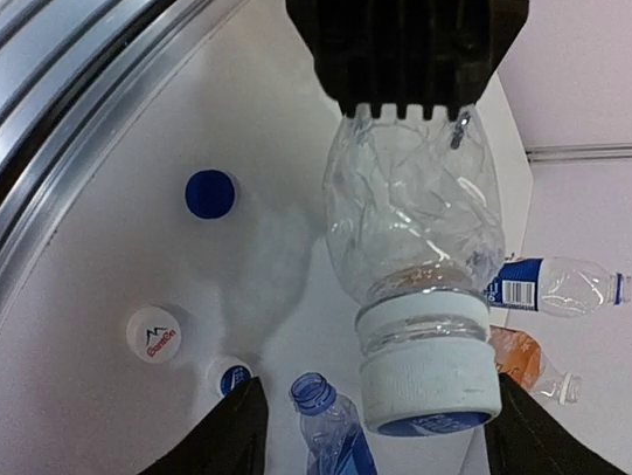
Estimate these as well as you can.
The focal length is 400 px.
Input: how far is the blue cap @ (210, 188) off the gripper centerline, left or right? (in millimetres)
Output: left by 98
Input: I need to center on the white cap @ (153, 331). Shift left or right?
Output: left
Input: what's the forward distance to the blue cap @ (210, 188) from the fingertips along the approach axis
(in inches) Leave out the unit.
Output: 5.9
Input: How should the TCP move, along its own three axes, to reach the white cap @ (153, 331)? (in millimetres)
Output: left by 121 / down by 63 / forward by 79
